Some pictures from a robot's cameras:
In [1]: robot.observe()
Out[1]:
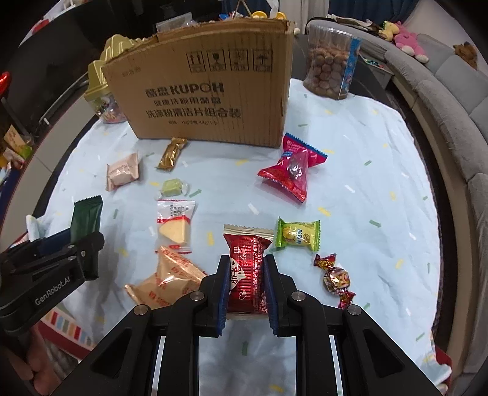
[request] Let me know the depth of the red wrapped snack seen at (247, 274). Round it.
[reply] 11 cm
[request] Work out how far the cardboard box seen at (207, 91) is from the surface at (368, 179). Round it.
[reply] 22 cm
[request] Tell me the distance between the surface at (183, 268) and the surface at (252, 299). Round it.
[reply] 7 cm
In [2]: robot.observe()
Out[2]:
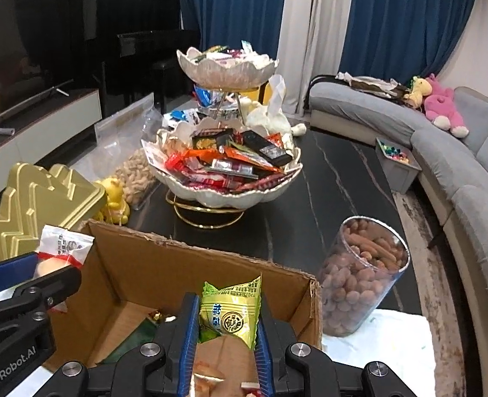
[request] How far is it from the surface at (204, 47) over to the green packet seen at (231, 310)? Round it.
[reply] 266 cm
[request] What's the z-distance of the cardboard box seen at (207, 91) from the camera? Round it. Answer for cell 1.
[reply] 17 cm
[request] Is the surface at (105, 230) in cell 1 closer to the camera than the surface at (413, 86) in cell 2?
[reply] yes
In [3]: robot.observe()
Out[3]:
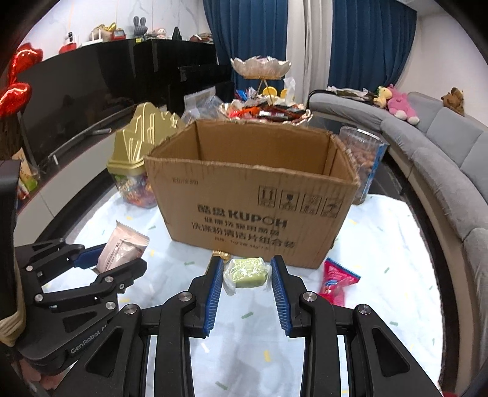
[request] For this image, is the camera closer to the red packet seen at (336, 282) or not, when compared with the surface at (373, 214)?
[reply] yes
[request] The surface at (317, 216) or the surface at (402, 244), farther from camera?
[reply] the surface at (402, 244)
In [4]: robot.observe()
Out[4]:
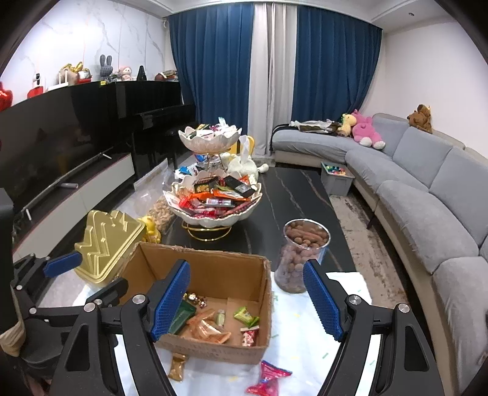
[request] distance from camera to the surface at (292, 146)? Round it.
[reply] 172 cm
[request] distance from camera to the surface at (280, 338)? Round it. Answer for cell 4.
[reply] 30 cm
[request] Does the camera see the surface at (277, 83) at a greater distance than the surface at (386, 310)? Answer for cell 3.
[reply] yes
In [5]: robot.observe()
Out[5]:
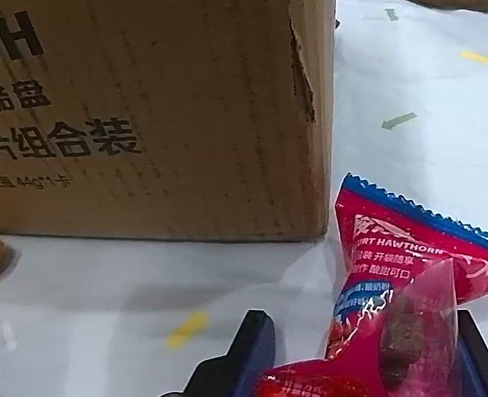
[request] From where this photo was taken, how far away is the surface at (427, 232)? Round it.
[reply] 11 cm
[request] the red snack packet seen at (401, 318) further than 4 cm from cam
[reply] yes
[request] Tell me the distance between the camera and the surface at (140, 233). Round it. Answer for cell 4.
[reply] 40 cm
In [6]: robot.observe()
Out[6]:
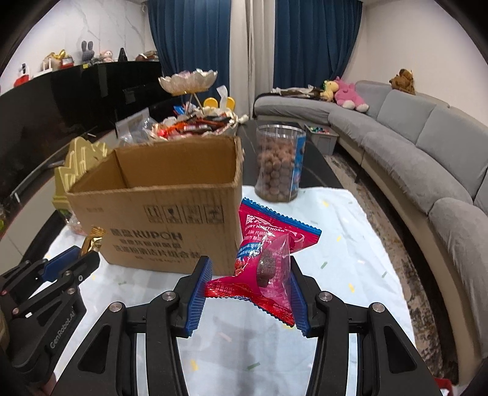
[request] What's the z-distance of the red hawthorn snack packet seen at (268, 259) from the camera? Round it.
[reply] 10 cm
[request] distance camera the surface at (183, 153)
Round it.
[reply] 29 cm
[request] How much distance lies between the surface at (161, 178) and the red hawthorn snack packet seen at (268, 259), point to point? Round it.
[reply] 28 cm
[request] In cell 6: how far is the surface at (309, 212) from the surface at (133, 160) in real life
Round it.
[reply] 35 cm
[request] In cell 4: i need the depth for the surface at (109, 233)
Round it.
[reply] 32 cm
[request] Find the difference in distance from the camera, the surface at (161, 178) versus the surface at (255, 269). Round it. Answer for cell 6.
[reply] 22 cm
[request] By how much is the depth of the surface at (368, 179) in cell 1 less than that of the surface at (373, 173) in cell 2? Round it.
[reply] 54 cm
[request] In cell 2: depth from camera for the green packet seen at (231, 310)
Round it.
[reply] 10 cm
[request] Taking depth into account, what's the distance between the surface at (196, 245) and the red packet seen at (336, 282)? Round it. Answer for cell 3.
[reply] 21 cm
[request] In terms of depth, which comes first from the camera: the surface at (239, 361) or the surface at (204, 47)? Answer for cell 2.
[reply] the surface at (239, 361)
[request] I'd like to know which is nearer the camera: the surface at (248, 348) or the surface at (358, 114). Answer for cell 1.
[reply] the surface at (248, 348)
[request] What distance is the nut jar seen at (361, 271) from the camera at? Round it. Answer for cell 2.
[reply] 26 cm
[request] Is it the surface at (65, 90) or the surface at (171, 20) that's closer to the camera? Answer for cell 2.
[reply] the surface at (65, 90)
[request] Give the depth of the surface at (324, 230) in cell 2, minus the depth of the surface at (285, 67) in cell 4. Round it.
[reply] -142 cm
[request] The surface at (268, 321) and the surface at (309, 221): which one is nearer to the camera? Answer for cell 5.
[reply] the surface at (268, 321)
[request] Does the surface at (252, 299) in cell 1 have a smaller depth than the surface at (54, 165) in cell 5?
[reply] yes
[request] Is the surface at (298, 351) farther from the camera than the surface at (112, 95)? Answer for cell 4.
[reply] no
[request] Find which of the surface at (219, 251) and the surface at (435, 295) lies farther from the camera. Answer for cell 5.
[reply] the surface at (219, 251)
